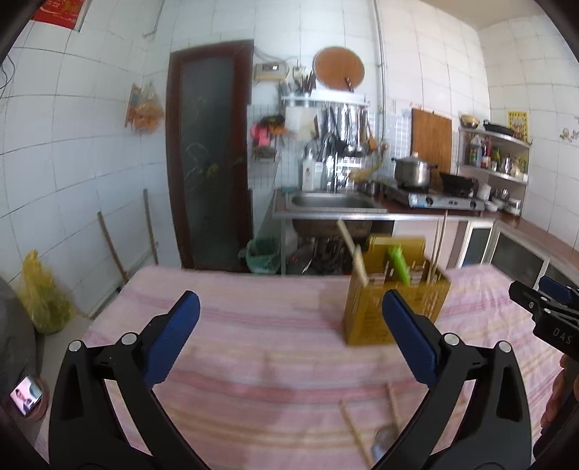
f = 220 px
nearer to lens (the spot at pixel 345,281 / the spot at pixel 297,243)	the spot at pixel 345,281
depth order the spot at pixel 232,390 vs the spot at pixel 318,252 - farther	the spot at pixel 318,252
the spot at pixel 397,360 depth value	0.3 metres
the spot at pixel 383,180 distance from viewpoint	1.4 metres
